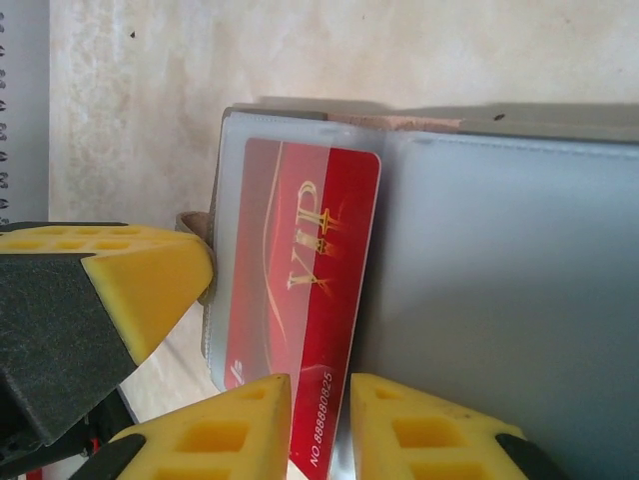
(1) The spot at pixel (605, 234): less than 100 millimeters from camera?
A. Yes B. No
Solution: A. Yes
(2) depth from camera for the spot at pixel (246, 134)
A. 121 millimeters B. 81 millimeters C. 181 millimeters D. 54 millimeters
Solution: A. 121 millimeters
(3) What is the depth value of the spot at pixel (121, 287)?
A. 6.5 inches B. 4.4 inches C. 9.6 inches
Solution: B. 4.4 inches
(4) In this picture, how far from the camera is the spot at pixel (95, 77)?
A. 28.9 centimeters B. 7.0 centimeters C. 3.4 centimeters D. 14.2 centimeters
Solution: A. 28.9 centimeters
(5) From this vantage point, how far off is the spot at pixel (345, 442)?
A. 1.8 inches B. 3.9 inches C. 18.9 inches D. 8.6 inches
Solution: B. 3.9 inches
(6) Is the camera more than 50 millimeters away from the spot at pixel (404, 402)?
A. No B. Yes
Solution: B. Yes
